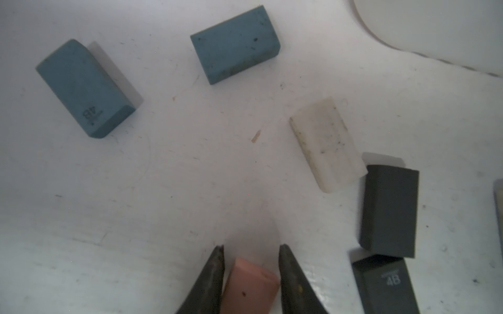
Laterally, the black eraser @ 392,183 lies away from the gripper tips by 7.5 cm right.
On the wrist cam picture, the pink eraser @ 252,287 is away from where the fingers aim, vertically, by 0.6 cm down.
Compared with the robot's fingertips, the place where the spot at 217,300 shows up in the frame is lower.
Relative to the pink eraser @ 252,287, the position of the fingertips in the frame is higher.
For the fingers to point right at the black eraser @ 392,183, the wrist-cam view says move up.
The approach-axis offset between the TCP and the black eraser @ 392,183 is 1.4 cm.
